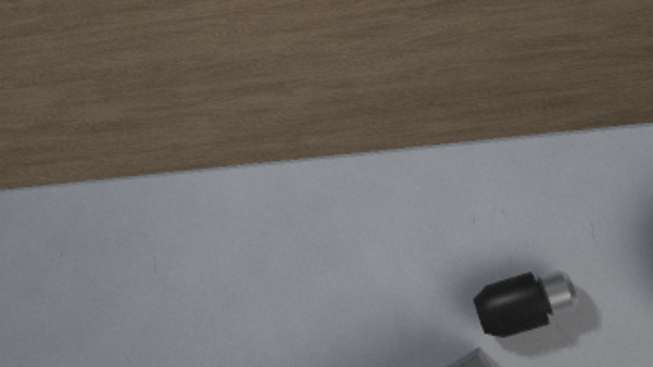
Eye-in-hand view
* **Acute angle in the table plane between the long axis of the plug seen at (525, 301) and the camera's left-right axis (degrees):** 17
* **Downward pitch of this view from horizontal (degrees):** 73
